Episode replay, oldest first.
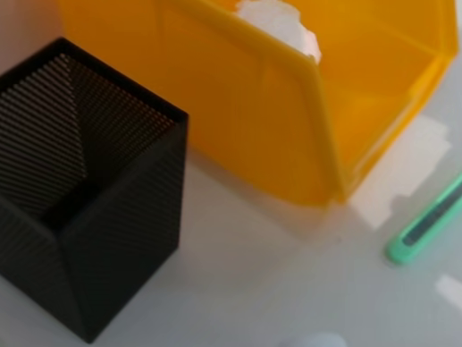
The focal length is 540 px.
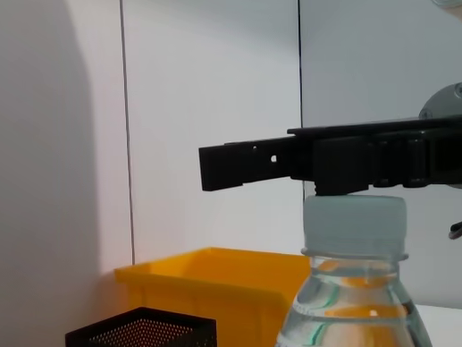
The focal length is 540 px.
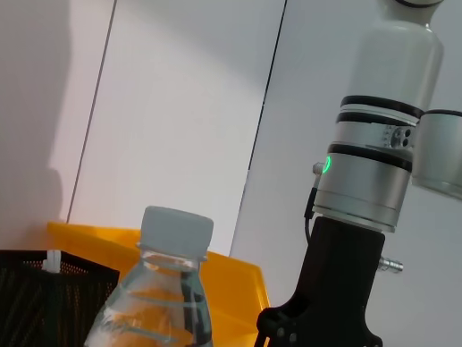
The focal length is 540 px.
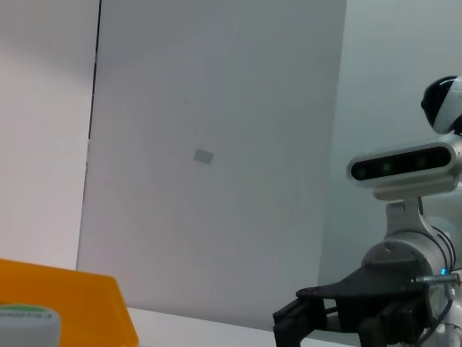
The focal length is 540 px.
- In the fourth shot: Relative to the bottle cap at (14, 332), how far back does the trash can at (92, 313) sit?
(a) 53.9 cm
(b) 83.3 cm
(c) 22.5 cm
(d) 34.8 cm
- d
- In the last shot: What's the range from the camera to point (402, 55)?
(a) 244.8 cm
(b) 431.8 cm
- a
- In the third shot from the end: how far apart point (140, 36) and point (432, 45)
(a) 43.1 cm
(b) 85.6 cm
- a
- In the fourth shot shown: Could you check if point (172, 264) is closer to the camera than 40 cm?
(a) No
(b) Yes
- a
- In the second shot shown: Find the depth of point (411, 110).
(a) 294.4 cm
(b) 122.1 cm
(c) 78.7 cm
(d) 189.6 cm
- c
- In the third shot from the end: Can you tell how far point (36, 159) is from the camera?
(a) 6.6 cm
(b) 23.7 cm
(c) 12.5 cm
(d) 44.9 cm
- d
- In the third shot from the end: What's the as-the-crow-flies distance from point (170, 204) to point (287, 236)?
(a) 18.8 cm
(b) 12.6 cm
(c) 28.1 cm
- c
